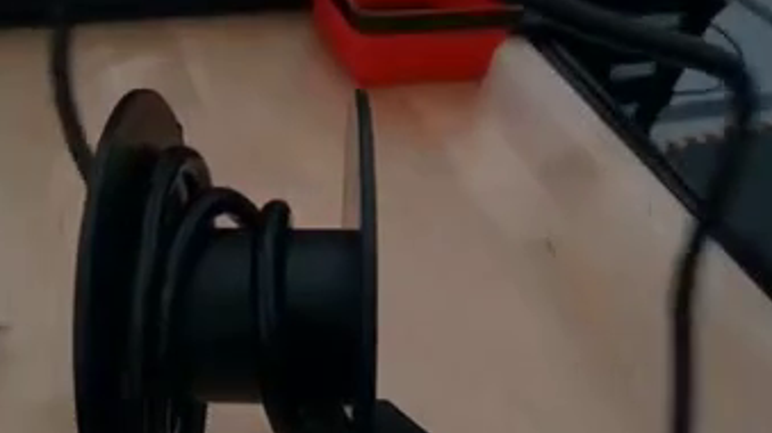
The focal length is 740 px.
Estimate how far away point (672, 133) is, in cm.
185.8
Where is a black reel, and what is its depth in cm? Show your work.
Pixel: (224, 311)
Endpoints: (74, 337), (374, 337)
Size in pixels = 374 - 74 = 300 px
Real size ≈ 4.3 cm
Depth = focal length · real size / size in pixels = 740 · 4.3 / 300 = 10.6 cm
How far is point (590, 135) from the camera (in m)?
0.45
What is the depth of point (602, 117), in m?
0.47
